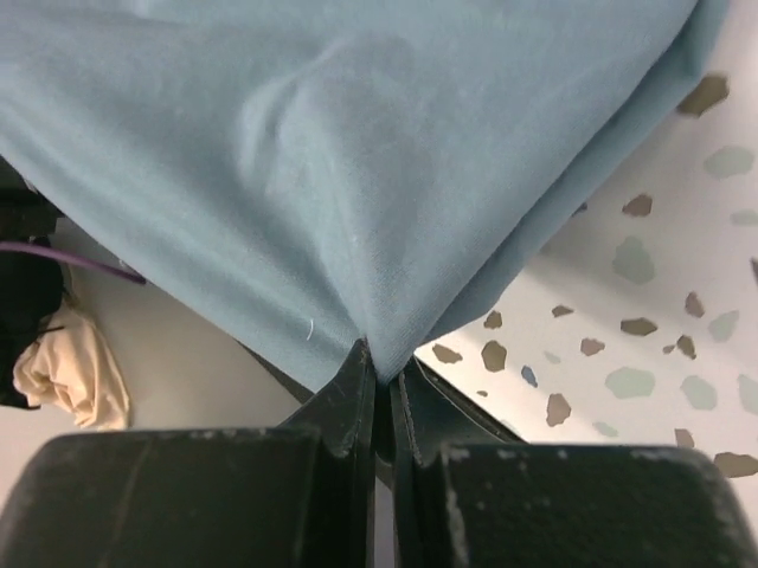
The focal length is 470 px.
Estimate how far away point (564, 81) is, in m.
0.159
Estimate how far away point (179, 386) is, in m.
0.521
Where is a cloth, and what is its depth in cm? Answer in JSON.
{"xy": [66, 369], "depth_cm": 61.2}
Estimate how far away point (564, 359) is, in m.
0.221
